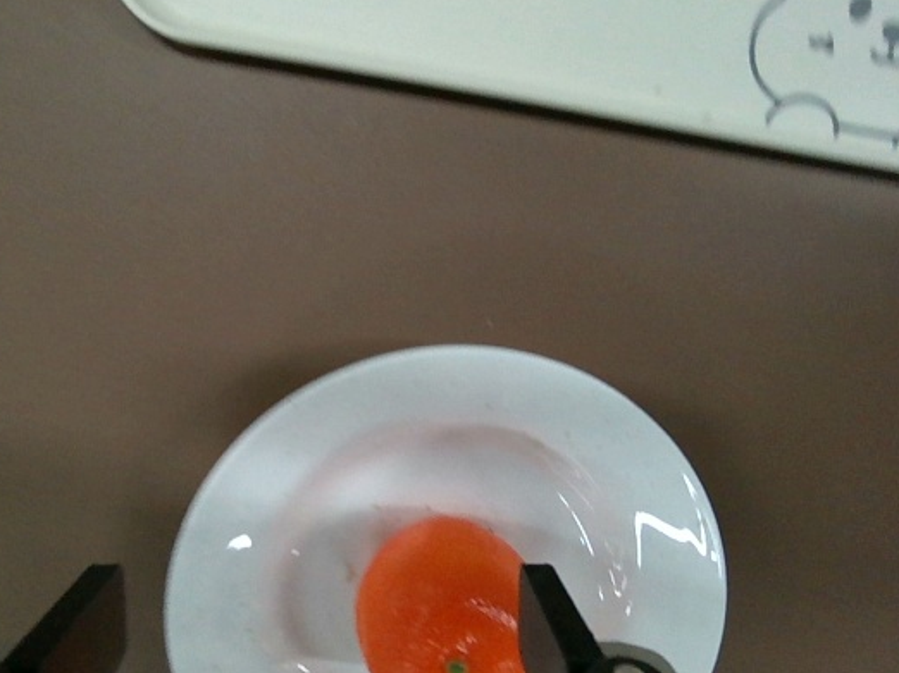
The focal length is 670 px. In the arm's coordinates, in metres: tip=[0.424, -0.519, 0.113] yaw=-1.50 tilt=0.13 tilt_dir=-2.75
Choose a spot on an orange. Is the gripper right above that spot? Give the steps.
Orange: pixel (441, 617)
Spot straight below the gripper: (328, 429)
Error right in the image ≈ 0.038 m
Error up in the image ≈ -0.056 m
Image right, in the arm's axes = (cos(yaw), sin(yaw)) = (cos(-1.50), sin(-1.50)) = (0.071, -0.997)
Image up, in the arm's axes = (-sin(yaw), cos(yaw)) = (0.997, 0.071)
Move = error right · image right + error up · image up = 0.038 · (0.071, -0.997) + (-0.056) · (0.997, 0.071) = (-0.053, -0.042) m
New position = tip + move = (0.424, -0.519) + (-0.053, -0.042) = (0.371, -0.561) m
Distance to move = √((-0.053)² + (-0.042)²) = 0.068 m
Lined up (within 0.02 m)? 0.068 ≥ 0.02, so no
